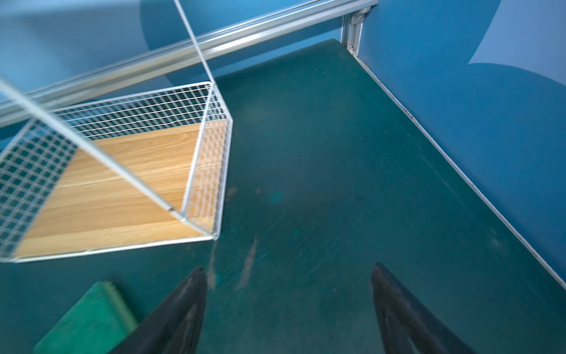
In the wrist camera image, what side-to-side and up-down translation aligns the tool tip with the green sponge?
0.204 m left / 0.152 m down
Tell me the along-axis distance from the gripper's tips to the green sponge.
0.060 m
